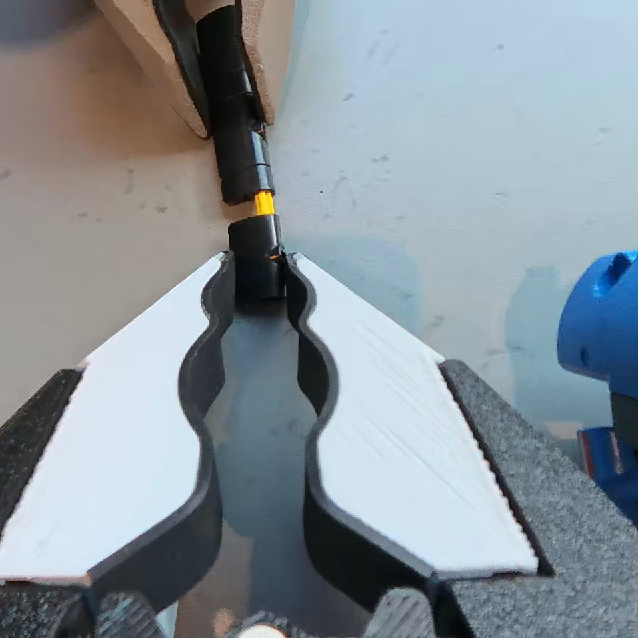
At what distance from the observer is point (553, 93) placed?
0.533 ft

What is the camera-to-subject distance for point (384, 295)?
0.502ft

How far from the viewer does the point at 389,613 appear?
0.06 meters

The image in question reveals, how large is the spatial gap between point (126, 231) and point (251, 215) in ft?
0.13

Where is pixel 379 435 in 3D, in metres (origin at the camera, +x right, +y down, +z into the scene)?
(0.008, 0.018, 0.083)

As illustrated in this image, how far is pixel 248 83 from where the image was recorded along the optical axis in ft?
0.52

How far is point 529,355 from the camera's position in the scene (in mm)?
149

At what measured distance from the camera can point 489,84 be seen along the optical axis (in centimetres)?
16.4

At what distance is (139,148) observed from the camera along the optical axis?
0.16 meters

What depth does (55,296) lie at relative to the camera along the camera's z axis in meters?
0.16

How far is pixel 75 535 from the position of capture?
6.4cm

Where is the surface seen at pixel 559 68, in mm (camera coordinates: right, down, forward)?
(68, -73, 164)

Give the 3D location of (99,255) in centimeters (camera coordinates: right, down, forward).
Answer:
(-6.8, -1.9, 15.8)
